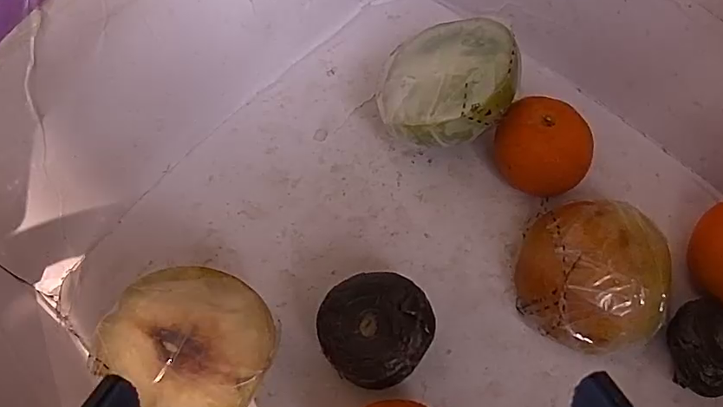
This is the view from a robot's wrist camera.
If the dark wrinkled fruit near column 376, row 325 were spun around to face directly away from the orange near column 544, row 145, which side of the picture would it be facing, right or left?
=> left
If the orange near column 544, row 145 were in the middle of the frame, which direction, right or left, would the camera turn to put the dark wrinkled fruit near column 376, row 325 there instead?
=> left
